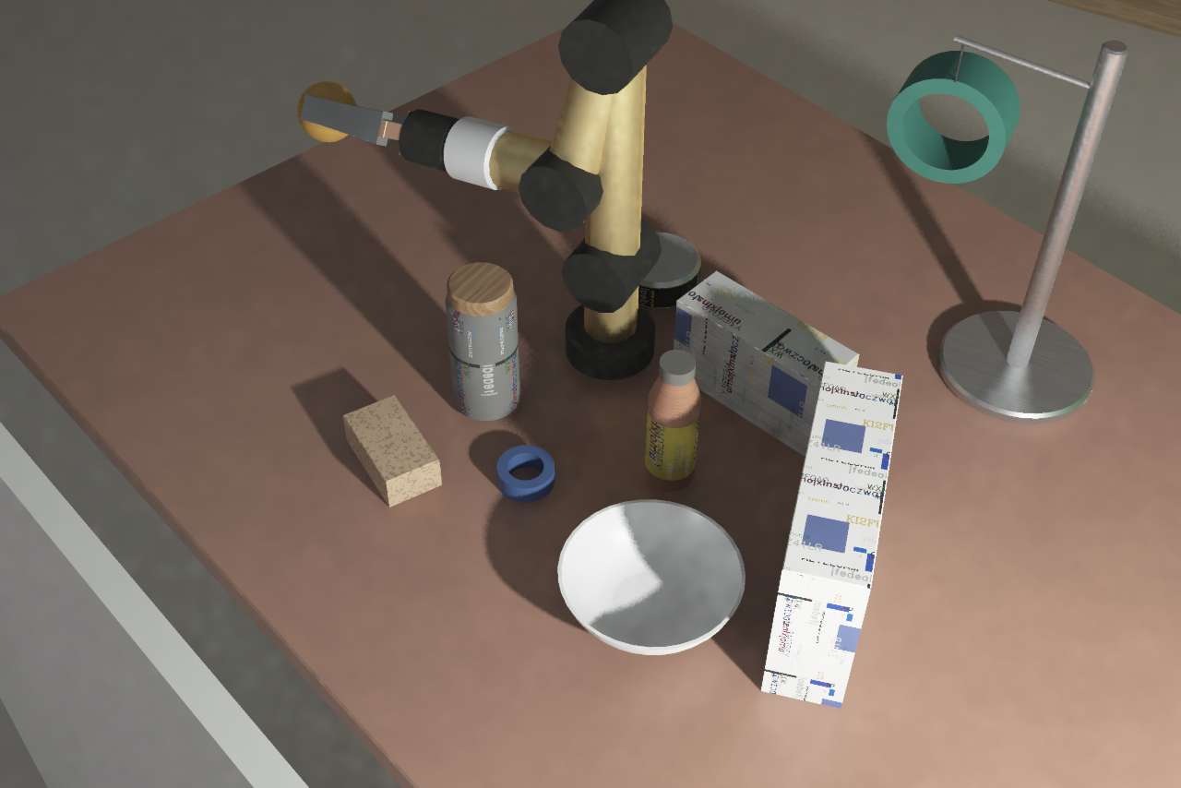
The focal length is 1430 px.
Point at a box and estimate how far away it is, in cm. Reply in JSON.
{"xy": [392, 450], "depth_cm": 124.5}
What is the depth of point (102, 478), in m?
2.304
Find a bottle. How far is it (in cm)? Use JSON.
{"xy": [673, 423], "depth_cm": 119.8}
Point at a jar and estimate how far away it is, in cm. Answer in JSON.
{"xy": [483, 340], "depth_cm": 123.7}
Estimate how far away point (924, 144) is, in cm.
127.7
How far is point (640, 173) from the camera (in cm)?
121.9
